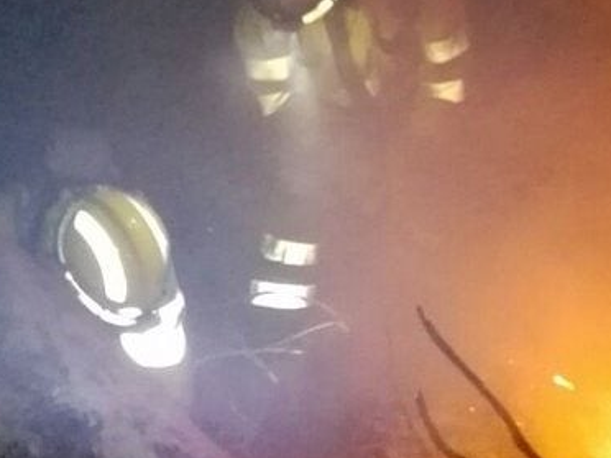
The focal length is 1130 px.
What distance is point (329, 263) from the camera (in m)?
5.38

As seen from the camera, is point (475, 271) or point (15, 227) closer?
point (15, 227)

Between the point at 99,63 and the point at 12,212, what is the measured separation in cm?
206

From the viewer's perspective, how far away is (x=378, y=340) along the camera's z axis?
197 inches

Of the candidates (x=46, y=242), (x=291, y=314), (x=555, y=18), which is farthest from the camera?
(x=555, y=18)

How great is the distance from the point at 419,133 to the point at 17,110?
6.94 feet

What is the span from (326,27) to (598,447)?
2.04 metres

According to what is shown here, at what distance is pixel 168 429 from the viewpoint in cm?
305

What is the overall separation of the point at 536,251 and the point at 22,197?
7.41 feet

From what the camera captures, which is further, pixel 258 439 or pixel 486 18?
pixel 486 18

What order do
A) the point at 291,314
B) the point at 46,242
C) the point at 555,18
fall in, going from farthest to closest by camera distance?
the point at 555,18 → the point at 291,314 → the point at 46,242

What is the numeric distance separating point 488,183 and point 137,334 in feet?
6.53

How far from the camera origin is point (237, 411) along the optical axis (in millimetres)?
4830

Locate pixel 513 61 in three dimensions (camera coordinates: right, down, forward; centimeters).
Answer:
(110, -89, 599)

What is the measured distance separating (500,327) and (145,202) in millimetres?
1608

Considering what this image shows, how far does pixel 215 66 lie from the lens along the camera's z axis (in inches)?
244

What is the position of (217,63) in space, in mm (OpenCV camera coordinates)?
(-472, -897, 6225)

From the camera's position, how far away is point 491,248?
519cm

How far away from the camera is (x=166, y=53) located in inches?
244

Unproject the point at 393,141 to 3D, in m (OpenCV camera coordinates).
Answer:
(0.42, -0.41, 5.38)

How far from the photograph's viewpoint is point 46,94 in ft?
19.8

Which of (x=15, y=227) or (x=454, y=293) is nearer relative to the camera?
(x=15, y=227)

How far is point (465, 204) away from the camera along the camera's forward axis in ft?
17.9
